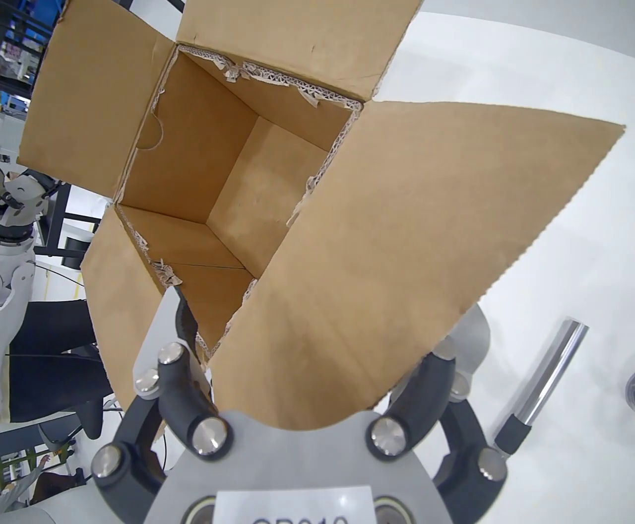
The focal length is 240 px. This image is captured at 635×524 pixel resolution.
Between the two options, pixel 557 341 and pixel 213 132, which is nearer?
pixel 557 341

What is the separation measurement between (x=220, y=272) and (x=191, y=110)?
25.8cm

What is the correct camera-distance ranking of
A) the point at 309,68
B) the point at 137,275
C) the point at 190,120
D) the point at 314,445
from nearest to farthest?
the point at 314,445 < the point at 309,68 < the point at 137,275 < the point at 190,120

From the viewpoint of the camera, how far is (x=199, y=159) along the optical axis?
412 millimetres

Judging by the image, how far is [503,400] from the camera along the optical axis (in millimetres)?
217

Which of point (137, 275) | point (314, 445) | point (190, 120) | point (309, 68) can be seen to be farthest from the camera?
point (190, 120)

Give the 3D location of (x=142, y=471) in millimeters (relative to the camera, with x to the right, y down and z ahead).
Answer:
(-45, 57, 61)

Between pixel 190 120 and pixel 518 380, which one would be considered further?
pixel 190 120

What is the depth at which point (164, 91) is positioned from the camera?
12.85 inches

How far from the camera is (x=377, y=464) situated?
5.5 centimetres

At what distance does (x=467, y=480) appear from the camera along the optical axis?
0.195 ft

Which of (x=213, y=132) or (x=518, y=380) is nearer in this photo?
(x=518, y=380)

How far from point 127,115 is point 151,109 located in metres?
0.032

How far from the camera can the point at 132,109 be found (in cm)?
31.6

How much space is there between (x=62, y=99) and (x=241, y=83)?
0.220 m

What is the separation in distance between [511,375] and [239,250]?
0.396m

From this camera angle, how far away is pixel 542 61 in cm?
21.5

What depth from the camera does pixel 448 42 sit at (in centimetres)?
26.6

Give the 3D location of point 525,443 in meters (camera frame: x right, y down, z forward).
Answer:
(0.198, 0.169, 0.203)

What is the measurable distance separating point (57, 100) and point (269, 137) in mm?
283

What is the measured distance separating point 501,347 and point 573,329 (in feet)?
0.197

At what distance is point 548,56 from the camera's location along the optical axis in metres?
0.213

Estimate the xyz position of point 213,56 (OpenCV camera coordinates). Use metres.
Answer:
(-0.113, -0.234, 0.264)
